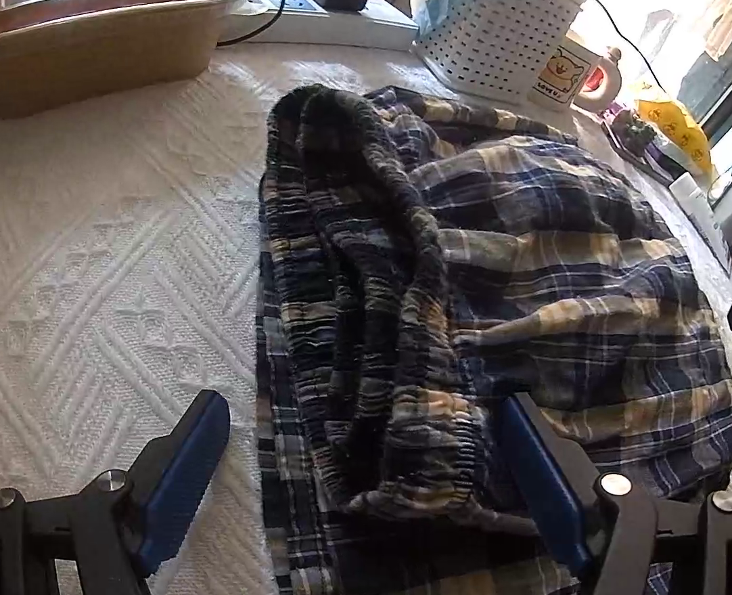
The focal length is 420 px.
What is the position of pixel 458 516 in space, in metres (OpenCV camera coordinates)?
(0.023, 0.055, 0.092)

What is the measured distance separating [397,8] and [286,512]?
0.433 m

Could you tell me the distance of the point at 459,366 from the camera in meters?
0.106

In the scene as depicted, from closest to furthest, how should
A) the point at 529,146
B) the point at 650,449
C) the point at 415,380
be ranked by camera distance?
the point at 415,380
the point at 650,449
the point at 529,146

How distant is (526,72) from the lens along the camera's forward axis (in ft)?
0.983

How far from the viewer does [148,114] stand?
17.4 centimetres

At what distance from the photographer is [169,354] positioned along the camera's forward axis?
0.393 ft

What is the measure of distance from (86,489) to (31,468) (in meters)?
0.045

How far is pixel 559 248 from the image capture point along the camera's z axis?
138 mm

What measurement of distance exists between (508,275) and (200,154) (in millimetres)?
141

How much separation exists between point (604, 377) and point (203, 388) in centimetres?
13.0

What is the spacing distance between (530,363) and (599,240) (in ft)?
0.227

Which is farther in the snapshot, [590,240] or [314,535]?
[590,240]

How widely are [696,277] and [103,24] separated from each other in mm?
462

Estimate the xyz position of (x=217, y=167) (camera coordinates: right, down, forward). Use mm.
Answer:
(-66, -57, 170)

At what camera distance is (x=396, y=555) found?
0.341 feet

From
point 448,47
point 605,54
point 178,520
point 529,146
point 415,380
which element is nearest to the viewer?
point 178,520

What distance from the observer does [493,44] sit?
267mm

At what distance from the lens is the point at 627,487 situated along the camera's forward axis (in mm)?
66

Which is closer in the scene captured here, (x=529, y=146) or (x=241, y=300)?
(x=241, y=300)

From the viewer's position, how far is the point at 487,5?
23.8cm

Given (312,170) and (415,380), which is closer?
(415,380)

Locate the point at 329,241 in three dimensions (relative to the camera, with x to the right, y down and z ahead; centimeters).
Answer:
(-1.1, -1.7, 12.9)
